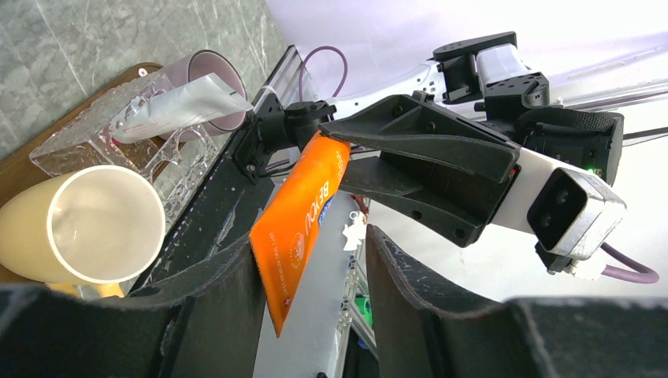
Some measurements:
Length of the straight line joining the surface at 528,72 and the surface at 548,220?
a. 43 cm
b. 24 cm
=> b
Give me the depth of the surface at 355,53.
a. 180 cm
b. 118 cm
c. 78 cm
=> c
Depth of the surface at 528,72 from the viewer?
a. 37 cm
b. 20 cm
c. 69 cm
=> a
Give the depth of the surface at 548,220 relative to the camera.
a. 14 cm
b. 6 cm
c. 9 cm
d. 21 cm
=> d
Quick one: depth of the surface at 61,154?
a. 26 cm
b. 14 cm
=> a
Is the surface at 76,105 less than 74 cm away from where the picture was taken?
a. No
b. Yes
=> b
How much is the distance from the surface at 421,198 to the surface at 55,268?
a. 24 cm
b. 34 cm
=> a
